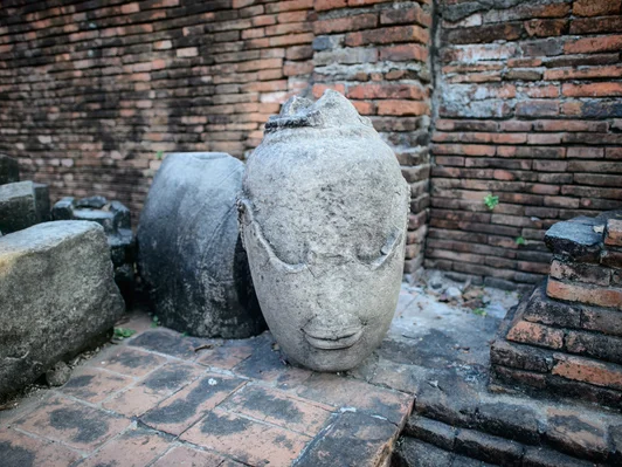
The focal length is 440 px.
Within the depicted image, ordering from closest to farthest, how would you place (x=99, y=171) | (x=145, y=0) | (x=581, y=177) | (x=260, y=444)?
(x=260, y=444) < (x=581, y=177) < (x=145, y=0) < (x=99, y=171)

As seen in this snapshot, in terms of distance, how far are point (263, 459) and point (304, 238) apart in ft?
3.04

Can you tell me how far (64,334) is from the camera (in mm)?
2430

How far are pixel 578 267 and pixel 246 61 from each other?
132 inches

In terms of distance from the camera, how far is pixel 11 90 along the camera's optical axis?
19.5 ft

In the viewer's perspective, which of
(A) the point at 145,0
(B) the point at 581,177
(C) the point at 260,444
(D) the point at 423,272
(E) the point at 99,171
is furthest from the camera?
(E) the point at 99,171

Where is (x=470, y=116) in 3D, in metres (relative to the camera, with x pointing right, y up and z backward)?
(1.23, 0.90, -3.43)

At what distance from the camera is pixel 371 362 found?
244 centimetres

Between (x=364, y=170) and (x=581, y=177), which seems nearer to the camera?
(x=364, y=170)

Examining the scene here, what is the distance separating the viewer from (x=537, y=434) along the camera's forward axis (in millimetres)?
1888

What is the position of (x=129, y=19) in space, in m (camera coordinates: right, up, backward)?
(-1.95, 2.29, -4.77)

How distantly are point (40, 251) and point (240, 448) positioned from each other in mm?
1414

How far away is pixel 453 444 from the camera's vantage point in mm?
1990

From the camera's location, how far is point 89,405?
2.16 metres

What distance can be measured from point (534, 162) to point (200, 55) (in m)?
3.27

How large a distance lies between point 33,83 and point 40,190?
3.11m

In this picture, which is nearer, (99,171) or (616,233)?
(616,233)

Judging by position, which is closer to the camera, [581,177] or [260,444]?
[260,444]

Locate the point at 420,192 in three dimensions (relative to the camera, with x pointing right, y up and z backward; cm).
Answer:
(86, 32, -348)

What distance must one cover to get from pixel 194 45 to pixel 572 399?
4318mm

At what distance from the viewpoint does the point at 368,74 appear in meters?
3.33

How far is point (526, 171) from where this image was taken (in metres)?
3.32

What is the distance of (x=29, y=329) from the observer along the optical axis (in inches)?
88.4
